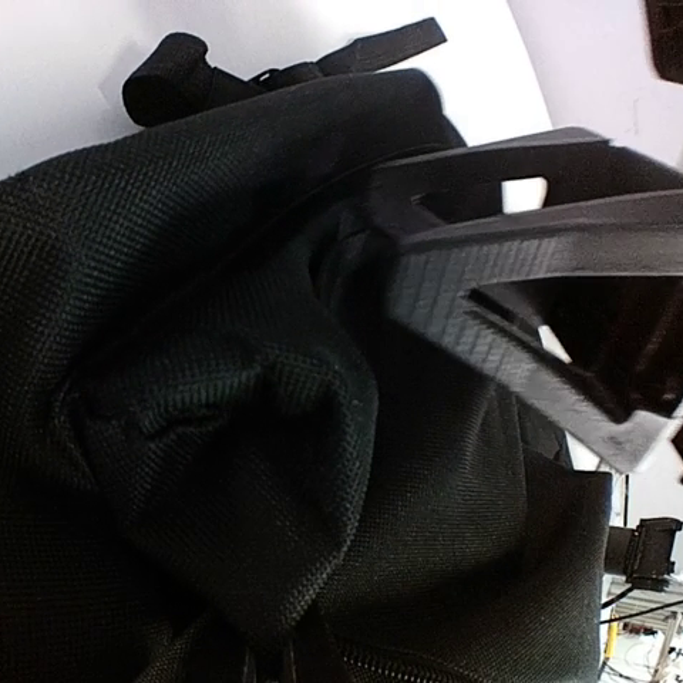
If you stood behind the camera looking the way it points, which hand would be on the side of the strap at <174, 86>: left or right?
Left.
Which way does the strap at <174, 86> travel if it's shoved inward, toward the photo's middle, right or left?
Right.
